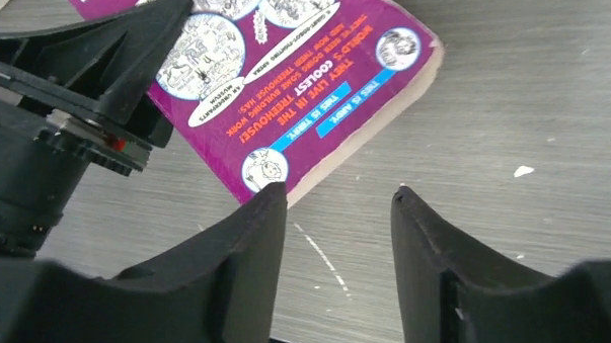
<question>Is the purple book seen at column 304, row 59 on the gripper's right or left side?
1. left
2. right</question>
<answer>1. left</answer>
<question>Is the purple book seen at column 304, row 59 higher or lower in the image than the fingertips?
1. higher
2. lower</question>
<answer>1. higher</answer>
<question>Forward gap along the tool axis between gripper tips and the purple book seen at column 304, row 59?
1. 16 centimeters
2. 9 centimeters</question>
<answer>2. 9 centimeters</answer>
